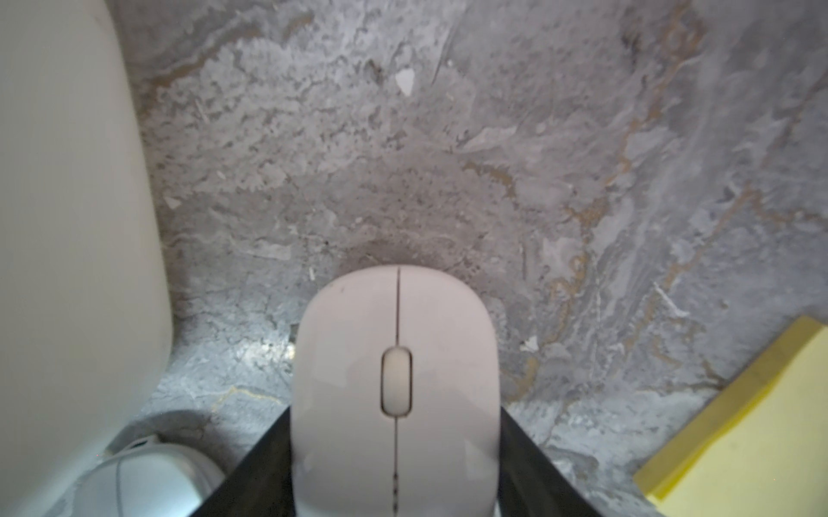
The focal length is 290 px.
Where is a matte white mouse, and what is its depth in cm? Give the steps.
Location: (395, 413)
Opposite edges: (293, 391), (499, 391)
Apparent span = 499 - 293 = 206 px
True span ≈ 5.5 cm
Depth = focal length × true span / apparent span = 290 × 5.5 / 206 = 7.7 cm
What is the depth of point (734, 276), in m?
0.091
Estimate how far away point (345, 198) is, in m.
0.087
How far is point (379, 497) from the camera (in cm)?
7.2
